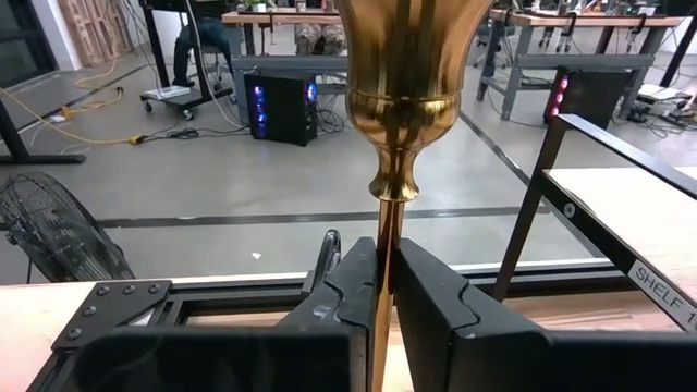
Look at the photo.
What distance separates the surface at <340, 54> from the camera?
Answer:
About 281.9 cm from the camera.
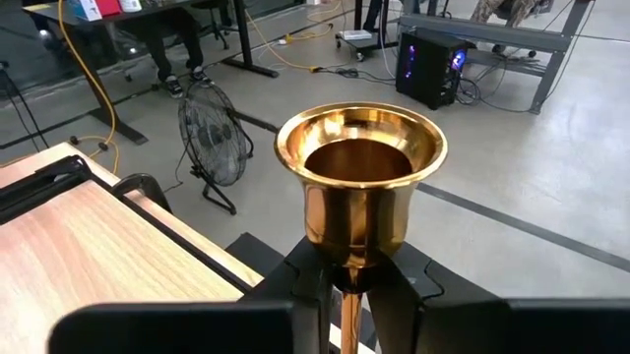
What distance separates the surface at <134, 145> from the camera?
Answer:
About 219.3 cm from the camera.
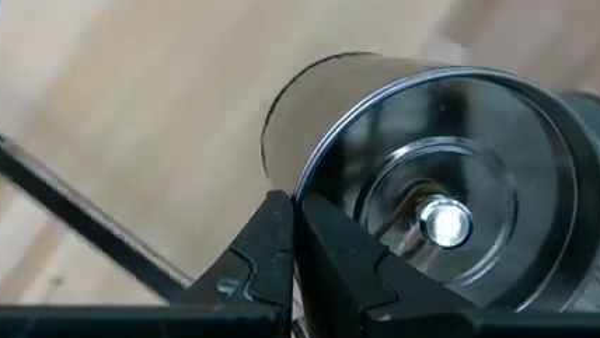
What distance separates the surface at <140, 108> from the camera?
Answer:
About 38.5 cm from the camera.
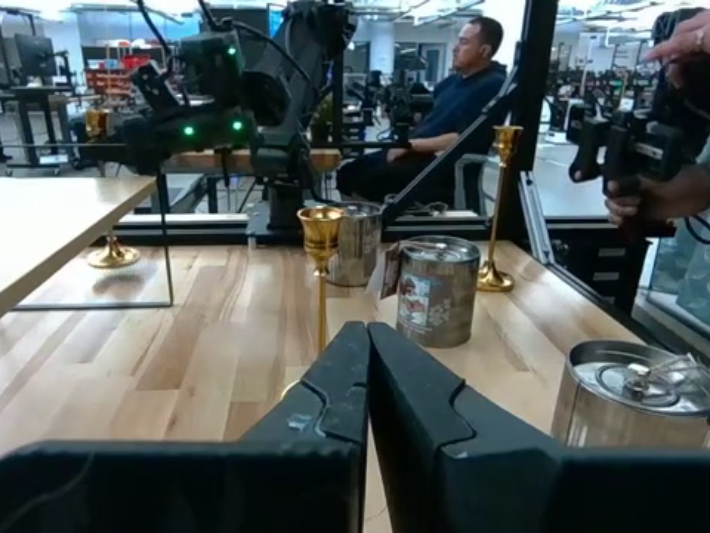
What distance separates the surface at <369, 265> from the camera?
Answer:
About 63.2 cm from the camera.
